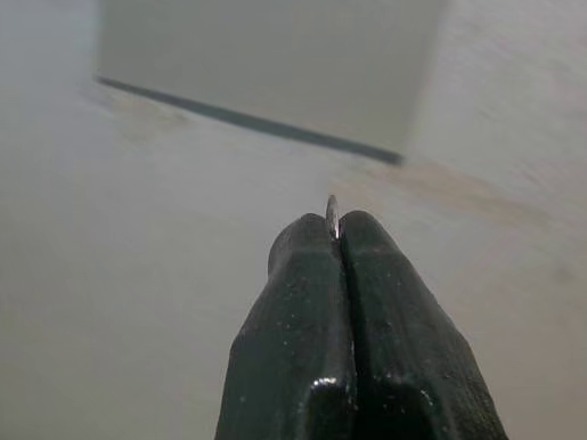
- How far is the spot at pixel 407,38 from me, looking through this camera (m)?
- 0.328 m.
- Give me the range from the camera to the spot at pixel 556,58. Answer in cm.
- 30.8 cm.
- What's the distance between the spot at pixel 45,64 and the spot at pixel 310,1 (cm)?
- 26.4 cm.
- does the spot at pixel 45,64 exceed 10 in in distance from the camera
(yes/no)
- Yes.
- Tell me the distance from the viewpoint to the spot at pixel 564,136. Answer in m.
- 0.324 m.
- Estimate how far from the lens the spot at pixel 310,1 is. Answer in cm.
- 33.7 cm.
